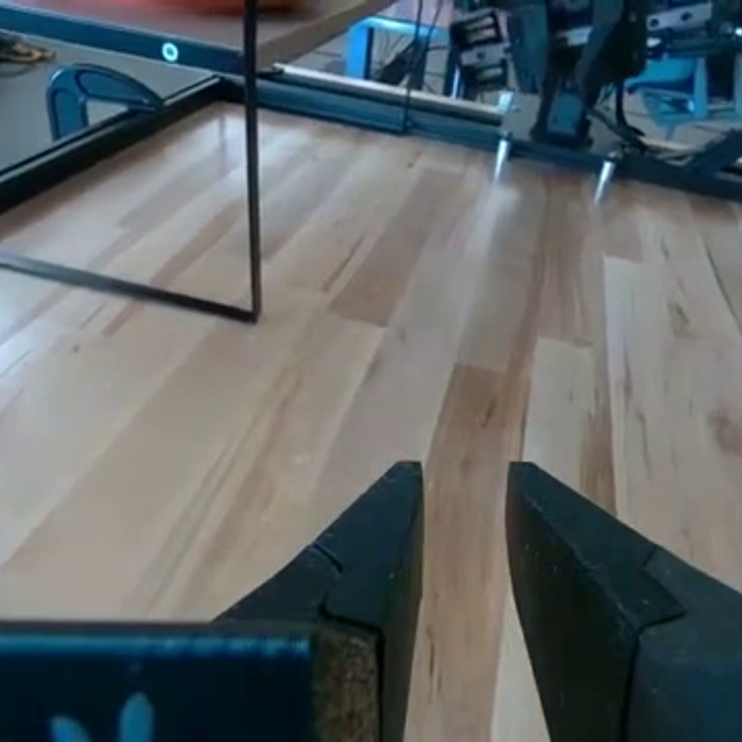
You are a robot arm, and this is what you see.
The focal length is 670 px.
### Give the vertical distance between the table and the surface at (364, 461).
around 0 mm

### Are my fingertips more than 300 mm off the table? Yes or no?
no

